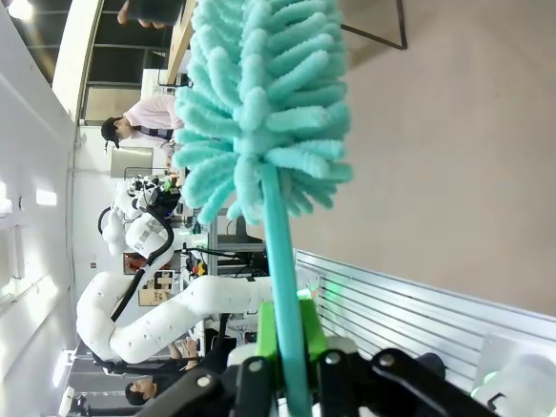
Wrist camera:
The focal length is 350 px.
Q: am i right that the surface at (x=276, y=45) is further from camera than the surface at (x=76, y=156)
Write 1 for yes and 0 for no.
A: 0
Q: Can you see the teal fluffy duster? Write 1 for yes and 0 for no.
A: 1
Q: Hey, which is nearer the camera, the surface at (x=516, y=323) or the surface at (x=301, y=270)?
A: the surface at (x=516, y=323)
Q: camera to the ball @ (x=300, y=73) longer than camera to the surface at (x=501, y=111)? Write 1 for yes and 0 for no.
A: no ball in this image
